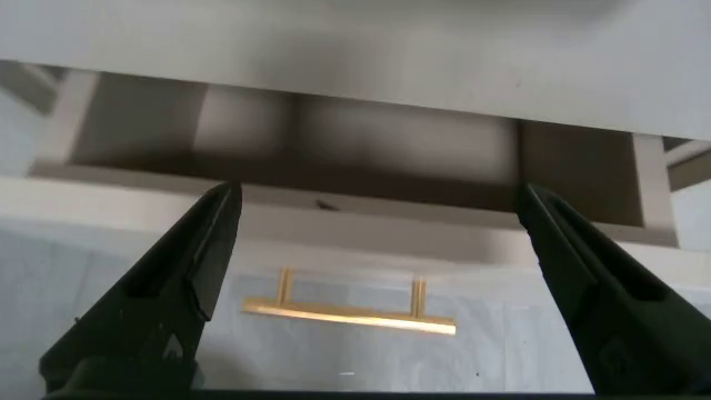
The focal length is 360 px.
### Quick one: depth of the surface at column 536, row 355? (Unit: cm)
That's 61.2 centimetres.

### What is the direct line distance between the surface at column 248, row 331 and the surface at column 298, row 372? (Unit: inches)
Somewhere around 4.3 inches.

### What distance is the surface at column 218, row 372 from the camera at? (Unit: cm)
Depth: 60.0 centimetres.

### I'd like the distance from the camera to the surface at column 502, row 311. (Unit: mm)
Its depth is about 629 millimetres.

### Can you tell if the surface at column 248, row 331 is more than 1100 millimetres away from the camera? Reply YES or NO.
NO

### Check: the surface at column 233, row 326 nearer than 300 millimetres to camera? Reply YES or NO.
NO

